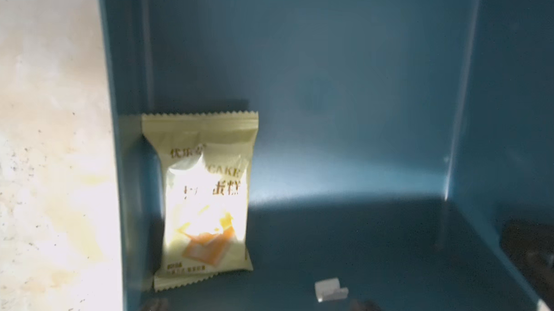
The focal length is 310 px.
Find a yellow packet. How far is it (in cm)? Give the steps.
Location: (202, 146)
Endpoints: (200, 114), (204, 278)
Apparent span = sqrt((204 - 200)**2 + (278 - 114)**2) = 164 px
Real span ~ 9.6 cm
Distance = focal length * real span / apparent span = 310 * 9.6 / 164 = 18.1 cm
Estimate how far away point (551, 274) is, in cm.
12.5
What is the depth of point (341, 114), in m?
0.19
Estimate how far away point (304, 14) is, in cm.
17.1
